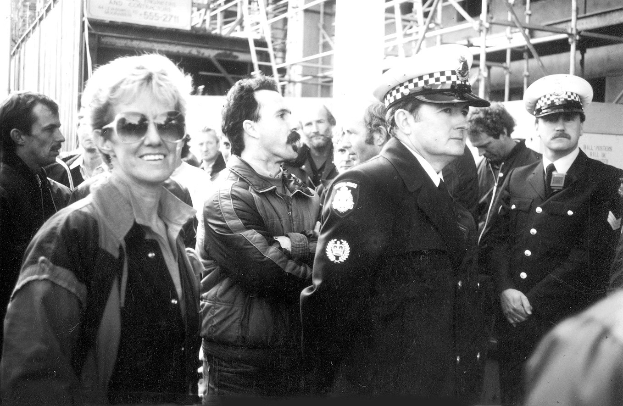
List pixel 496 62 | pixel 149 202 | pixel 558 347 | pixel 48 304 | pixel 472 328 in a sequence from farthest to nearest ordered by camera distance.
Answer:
pixel 496 62 > pixel 472 328 > pixel 149 202 > pixel 48 304 > pixel 558 347

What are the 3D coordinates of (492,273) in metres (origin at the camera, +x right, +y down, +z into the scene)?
(0.87, 0.34, 2.75)

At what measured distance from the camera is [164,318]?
1.75 m

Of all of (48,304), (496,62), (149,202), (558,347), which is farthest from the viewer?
(496,62)

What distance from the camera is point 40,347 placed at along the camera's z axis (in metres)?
1.44

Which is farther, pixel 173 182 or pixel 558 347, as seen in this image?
pixel 173 182

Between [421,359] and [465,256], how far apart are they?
426mm

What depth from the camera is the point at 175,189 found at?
209cm

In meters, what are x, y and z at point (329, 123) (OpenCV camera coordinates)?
(0.13, -0.58, 4.18)

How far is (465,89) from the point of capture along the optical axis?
2.21 metres

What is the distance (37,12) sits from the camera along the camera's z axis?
2.32m

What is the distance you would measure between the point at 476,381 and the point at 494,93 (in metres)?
2.71

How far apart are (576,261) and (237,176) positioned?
59.8 inches

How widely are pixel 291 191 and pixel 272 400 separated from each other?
3.04ft

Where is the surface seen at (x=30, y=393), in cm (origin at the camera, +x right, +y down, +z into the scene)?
(-70, 48, 143)

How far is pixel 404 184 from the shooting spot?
2.11 m

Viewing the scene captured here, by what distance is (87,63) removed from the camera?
7.50 feet

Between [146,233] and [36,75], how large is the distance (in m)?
0.98

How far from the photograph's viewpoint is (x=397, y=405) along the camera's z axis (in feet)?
6.97

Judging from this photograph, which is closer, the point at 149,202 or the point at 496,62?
the point at 149,202

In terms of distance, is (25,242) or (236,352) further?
(236,352)

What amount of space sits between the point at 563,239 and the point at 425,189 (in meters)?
0.83

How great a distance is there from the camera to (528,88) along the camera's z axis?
8.80 ft
